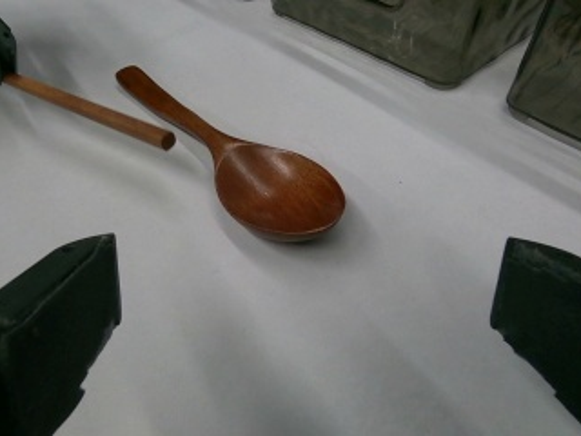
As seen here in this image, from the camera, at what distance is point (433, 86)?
0.208 meters

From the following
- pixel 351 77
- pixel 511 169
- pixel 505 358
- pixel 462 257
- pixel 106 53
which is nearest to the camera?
pixel 505 358

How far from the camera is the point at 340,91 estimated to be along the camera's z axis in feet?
0.701

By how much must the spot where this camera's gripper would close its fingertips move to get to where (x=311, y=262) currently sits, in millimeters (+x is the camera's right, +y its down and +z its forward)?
(6, 10, 38)

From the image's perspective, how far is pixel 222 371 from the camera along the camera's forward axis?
0.128m

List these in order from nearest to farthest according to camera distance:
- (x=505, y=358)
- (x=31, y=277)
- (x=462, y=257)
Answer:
(x=31, y=277) < (x=505, y=358) < (x=462, y=257)

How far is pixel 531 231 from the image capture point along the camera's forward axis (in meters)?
0.150

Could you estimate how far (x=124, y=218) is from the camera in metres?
0.172

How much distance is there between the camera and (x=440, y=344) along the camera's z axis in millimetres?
128

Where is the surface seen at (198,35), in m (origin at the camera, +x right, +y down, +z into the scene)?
(-0.064, -0.127, 0.270)

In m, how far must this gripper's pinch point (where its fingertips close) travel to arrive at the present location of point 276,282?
0.038

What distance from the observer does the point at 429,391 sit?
4.70 inches

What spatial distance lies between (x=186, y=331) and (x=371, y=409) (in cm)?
6.6

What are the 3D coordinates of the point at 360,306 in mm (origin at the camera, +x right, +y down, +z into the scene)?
(24, 30, 138)

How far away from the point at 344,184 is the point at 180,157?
0.269ft

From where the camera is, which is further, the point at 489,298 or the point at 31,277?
the point at 489,298

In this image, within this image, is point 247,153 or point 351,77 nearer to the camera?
point 247,153

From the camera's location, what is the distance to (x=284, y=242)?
15.6cm

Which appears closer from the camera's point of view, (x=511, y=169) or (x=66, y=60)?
(x=511, y=169)

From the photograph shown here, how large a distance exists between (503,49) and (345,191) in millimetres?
128

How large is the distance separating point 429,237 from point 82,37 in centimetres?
29.0

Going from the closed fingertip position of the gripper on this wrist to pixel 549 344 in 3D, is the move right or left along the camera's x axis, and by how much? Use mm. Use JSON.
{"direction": "right", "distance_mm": 44}

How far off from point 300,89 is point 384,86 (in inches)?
1.75

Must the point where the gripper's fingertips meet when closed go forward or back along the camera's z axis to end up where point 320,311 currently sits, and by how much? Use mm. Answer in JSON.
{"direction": "forward", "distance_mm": 25}

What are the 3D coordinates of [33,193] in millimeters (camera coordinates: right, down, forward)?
(-128, -12, 188)

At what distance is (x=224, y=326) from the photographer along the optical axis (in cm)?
13.7

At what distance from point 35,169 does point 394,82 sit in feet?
0.644
